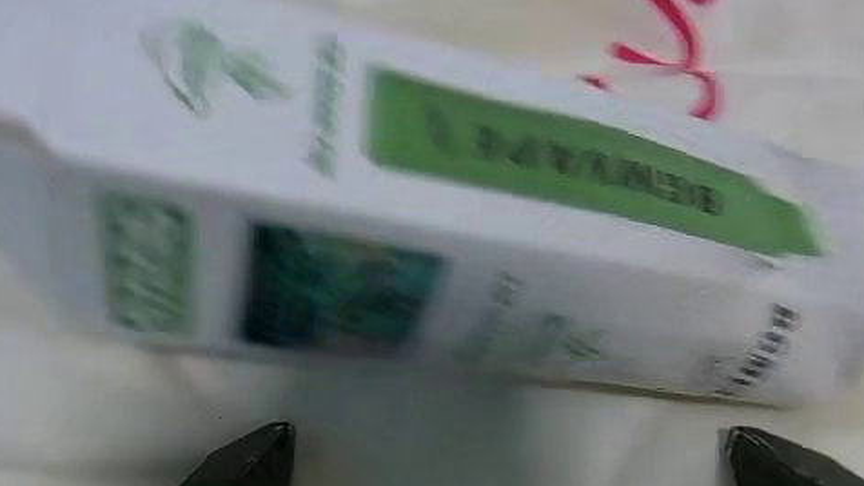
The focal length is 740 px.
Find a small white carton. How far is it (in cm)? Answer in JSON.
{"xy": [225, 169], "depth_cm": 7.6}
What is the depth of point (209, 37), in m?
0.081
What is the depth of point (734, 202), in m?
0.105
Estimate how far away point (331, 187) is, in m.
0.079
